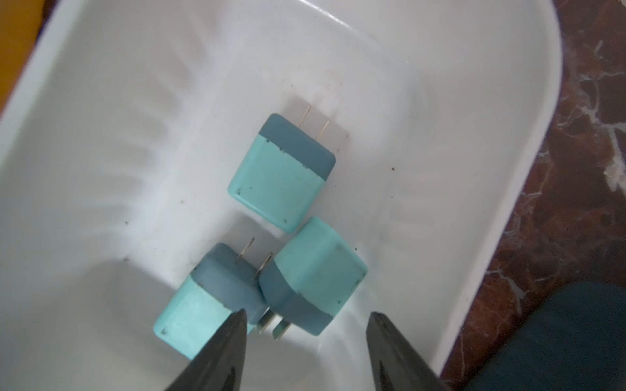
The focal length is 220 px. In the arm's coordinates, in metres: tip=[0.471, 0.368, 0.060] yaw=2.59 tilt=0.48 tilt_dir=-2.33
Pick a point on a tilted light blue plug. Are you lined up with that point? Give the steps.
Tilted light blue plug: pixel (317, 270)
Where the gripper would land: (303, 302)
Error right in the picture ≈ 0.007 m
Error up in the picture ≈ 0.015 m
Picture right, in the arm's axes = (cos(yaw), sin(yaw)) = (cos(2.59), sin(2.59)) = (-0.852, 0.524)
Picture up, in the arm's axes = (-sin(yaw), cos(yaw)) = (-0.524, -0.852)
Move = error right × picture right + error up × picture up = 0.007 × (-0.852, 0.524) + 0.015 × (-0.524, -0.852) = (-0.014, -0.009) m
Target = tip + move = (0.471, 0.368) + (-0.014, -0.009) = (0.457, 0.359) m
Distance to move = √((-0.014)² + (-0.009)²) = 0.017 m
Lined up (within 0.02 m)? 0.017 < 0.02, so yes
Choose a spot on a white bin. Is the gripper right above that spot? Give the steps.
White bin: pixel (491, 112)
Where the gripper would land: (303, 302)
Error right in the picture ≈ 0.086 m
Error up in the picture ≈ 0.088 m
Picture right, in the arm's axes = (cos(yaw), sin(yaw)) = (cos(2.59), sin(2.59)) = (-0.852, 0.524)
Picture up, in the arm's axes = (-sin(yaw), cos(yaw)) = (-0.524, -0.852)
Move = error right × picture right + error up × picture up = 0.086 × (-0.852, 0.524) + 0.088 × (-0.524, -0.852) = (-0.119, -0.030) m
Target = tip + move = (0.471, 0.368) + (-0.119, -0.030) = (0.352, 0.338) m
Distance to move = √((-0.119)² + (-0.030)²) = 0.123 m
Lined up (within 0.02 m)? 0.123 ≥ 0.02, so no
